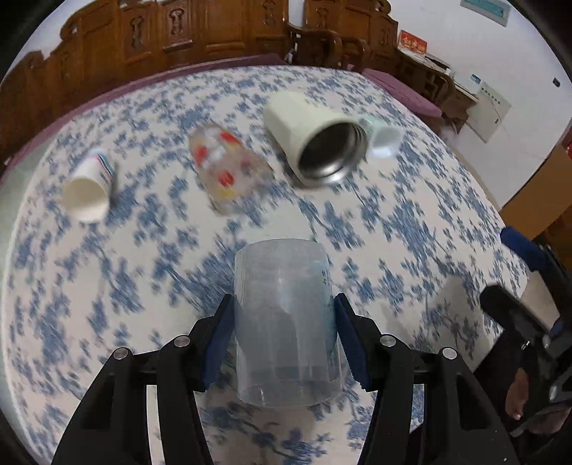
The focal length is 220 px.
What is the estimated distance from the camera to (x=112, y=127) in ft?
0.98

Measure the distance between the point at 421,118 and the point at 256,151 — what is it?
108.0 cm

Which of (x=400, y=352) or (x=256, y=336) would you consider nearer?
(x=400, y=352)

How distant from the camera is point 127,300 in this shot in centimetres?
16.5

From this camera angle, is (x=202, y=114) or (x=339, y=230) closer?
(x=339, y=230)

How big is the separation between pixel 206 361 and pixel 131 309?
14.9 cm

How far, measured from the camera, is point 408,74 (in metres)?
0.97

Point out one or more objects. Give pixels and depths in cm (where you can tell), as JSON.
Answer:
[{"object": "flowered tablecloth", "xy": [411, 229], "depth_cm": 24.6}, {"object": "clear plastic cup", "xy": [284, 322]}]

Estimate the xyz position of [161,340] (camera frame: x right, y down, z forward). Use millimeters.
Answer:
(-108, 84, 155)

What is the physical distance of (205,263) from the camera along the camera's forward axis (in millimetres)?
196

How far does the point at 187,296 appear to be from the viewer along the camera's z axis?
0.585 feet

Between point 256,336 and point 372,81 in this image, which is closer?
point 256,336

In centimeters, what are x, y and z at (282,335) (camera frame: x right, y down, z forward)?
(-0.1, 4.0, 9.0)

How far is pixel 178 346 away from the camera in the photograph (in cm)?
7.1

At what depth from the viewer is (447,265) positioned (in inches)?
8.93

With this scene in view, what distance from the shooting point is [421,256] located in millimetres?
228

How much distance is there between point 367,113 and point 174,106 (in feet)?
1.32

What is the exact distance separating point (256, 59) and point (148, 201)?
106.5 cm
